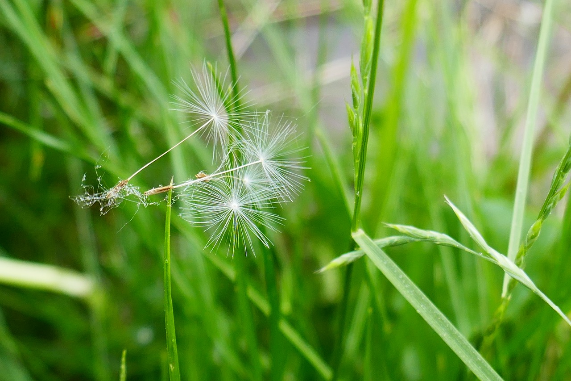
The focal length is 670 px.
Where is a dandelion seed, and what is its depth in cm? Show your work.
Pixel: (231, 212)
Edge pixels: (183, 195), (275, 228)
Apparent size = √((275 − 183)² + (228 − 195)²) = 98 px
Actual size ≈ 1.3 cm
Depth = focal length × actual size / apparent size = 670 × 1.3 / 98 = 8.9 cm
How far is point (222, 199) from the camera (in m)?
0.089
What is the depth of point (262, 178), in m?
0.093
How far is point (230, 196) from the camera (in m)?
0.089
